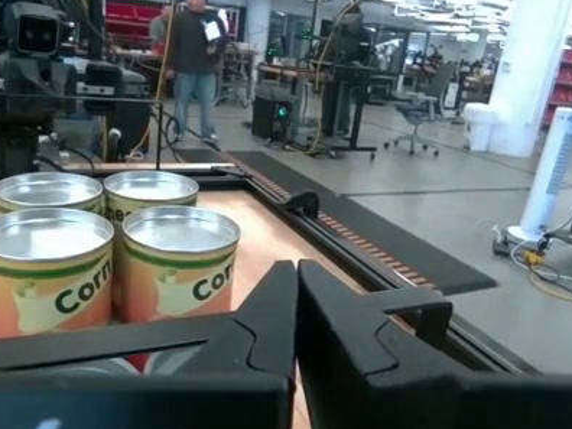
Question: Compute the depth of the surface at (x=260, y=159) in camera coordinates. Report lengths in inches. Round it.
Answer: 186 in

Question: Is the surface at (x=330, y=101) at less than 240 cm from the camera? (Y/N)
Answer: N

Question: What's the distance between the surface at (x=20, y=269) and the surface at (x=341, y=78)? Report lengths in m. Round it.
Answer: 5.31 m

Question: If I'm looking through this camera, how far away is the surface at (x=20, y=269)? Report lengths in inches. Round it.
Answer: 8 in

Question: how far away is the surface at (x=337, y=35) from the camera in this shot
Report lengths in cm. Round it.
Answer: 511 cm

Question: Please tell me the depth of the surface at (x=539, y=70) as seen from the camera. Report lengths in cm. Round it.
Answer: 507 cm

